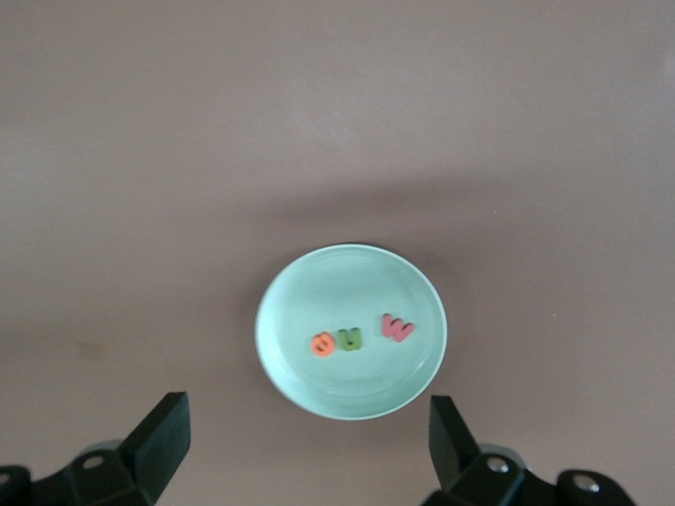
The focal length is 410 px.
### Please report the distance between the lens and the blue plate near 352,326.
44.9 centimeters

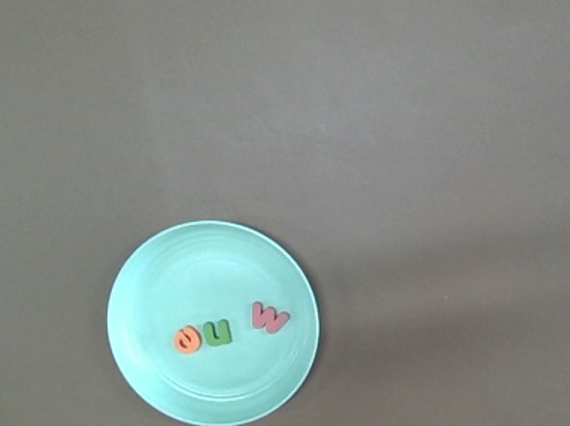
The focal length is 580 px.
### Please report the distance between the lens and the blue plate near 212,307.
55.9 centimeters

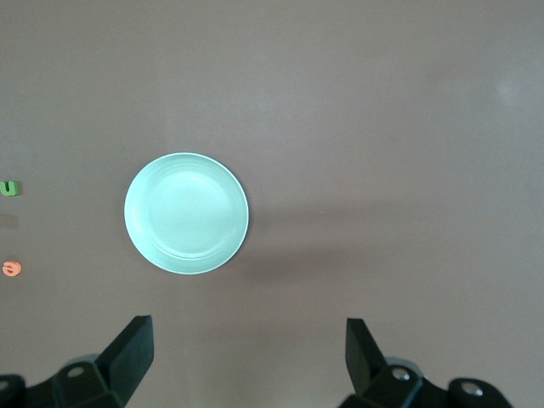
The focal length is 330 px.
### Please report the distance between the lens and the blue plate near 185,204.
54.6 centimeters

